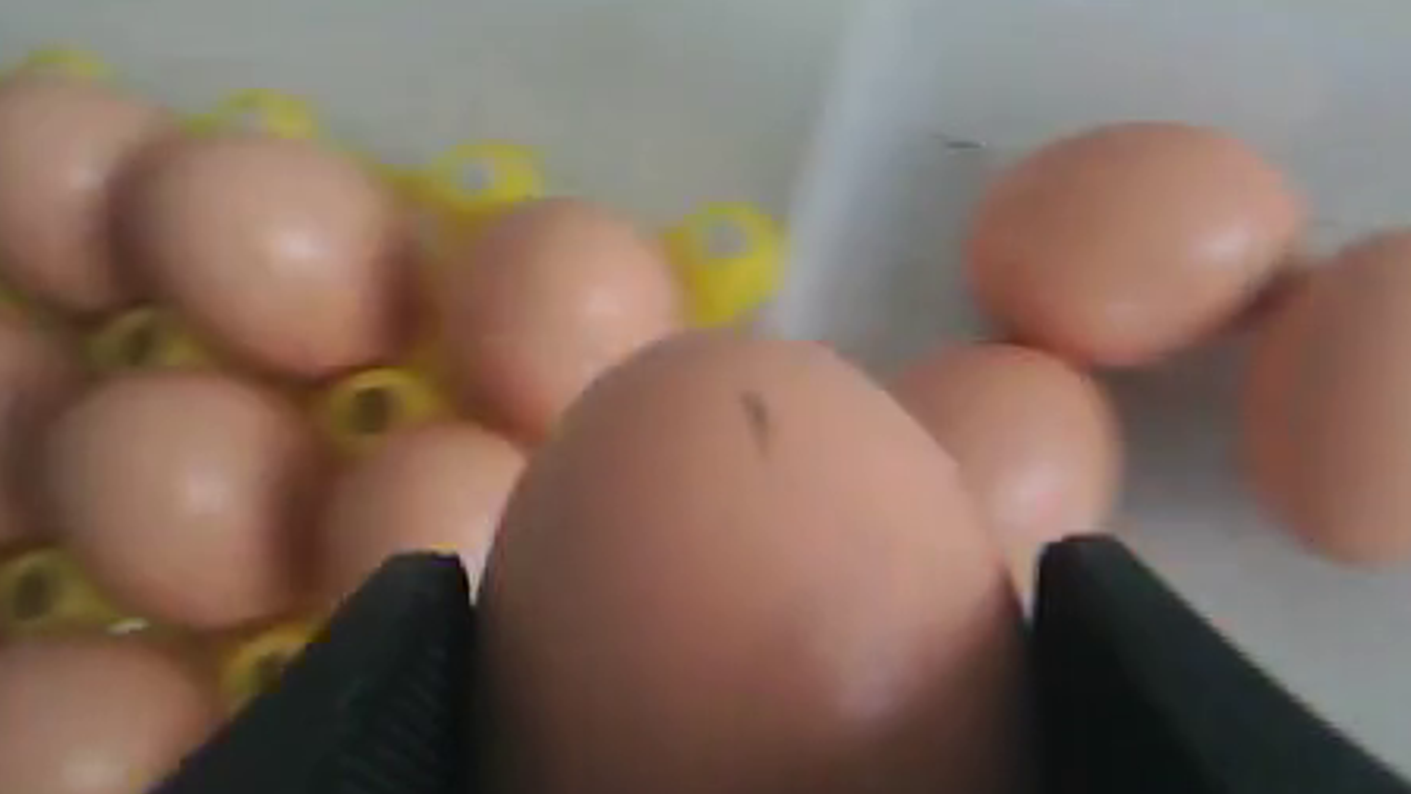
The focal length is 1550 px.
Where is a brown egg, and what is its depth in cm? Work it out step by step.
Location: (1122, 241)
Endpoints: (1024, 338), (1224, 137)
Size in the image = √((1224 - 1024)² + (338 - 137)²) = 284 px
True size ≈ 4.9 cm
Distance from the camera = focal length × true size / size in the image = 1550 × 4.9 / 284 = 26.7 cm
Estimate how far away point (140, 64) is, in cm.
37.0
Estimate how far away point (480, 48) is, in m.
0.35
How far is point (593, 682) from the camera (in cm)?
10.0
